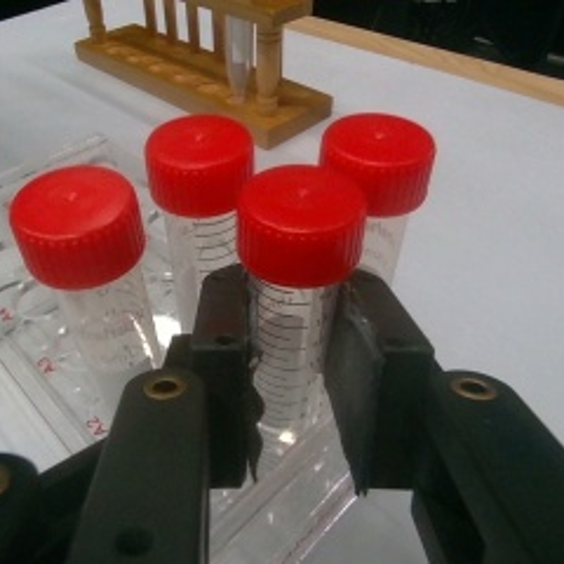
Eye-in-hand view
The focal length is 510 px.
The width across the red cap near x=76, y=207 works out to 1.9 centimeters.
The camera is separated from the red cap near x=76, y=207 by 8.1 centimeters.
